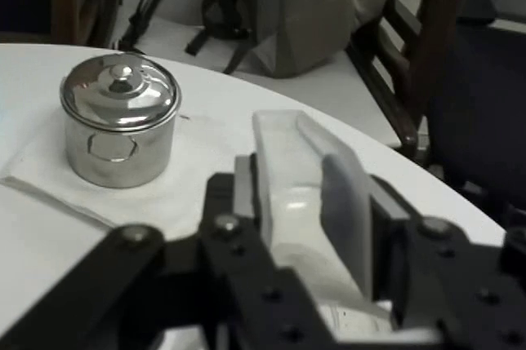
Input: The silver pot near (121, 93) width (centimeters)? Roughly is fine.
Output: 9
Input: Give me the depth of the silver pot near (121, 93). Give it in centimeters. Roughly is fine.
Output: 46
